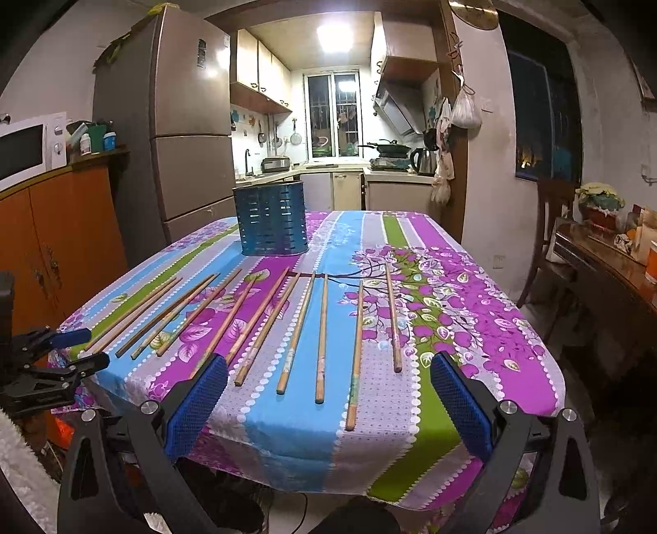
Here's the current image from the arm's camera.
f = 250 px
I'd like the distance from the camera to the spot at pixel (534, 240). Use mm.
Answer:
About 1284 millimetres.
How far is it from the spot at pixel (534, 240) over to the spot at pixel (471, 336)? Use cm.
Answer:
Estimated: 166.4 centimetres.
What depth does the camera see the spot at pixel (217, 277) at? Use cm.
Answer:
It's roughly 42.1 centimetres from the lens.
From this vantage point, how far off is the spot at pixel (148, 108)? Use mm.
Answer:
The spot at pixel (148, 108) sits about 628 millimetres away.
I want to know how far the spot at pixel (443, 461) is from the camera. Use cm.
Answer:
About 16.3 centimetres from the camera.
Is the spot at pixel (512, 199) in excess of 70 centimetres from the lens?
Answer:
yes
